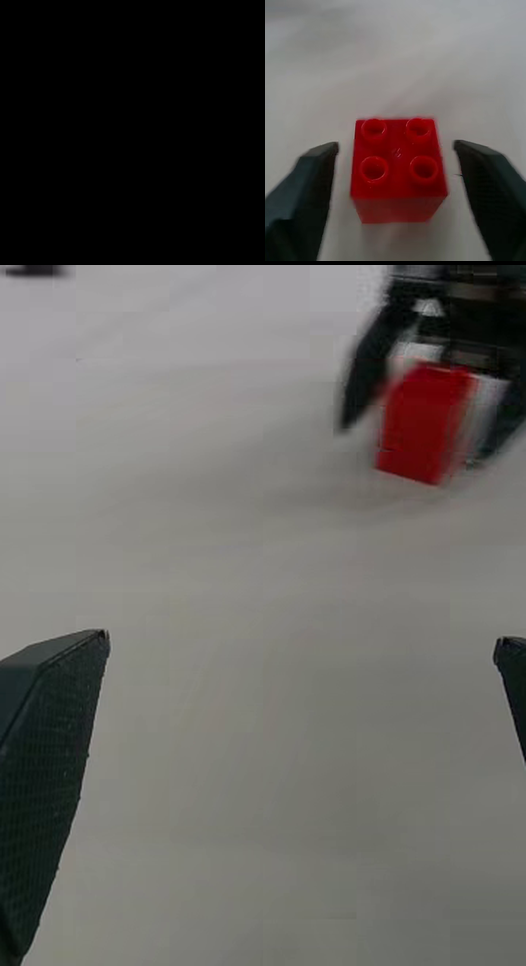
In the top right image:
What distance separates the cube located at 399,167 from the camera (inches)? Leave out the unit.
3.2

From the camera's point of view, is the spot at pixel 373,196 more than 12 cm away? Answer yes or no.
No

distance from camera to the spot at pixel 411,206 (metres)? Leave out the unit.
0.082

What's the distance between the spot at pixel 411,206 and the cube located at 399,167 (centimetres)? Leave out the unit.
1.6

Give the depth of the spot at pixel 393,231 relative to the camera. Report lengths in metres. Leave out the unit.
0.096

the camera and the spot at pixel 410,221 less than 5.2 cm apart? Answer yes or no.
No

